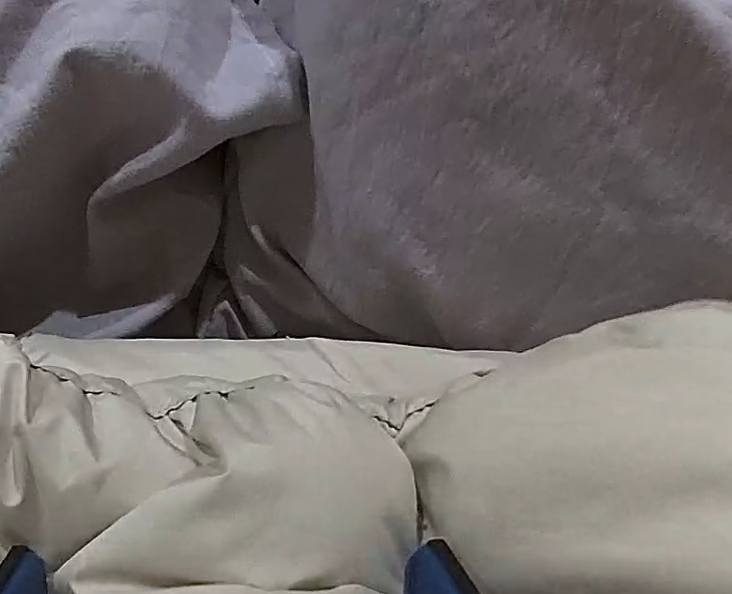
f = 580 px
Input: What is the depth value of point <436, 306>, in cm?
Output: 17cm or so.
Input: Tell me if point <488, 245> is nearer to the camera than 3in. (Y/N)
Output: N.
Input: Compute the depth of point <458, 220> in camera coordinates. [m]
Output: Estimated at 0.15m.
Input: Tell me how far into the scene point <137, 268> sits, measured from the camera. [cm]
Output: The depth is 18cm.
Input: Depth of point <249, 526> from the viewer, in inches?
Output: I'd estimate 4in.
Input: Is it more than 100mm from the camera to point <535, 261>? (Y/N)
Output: Y.
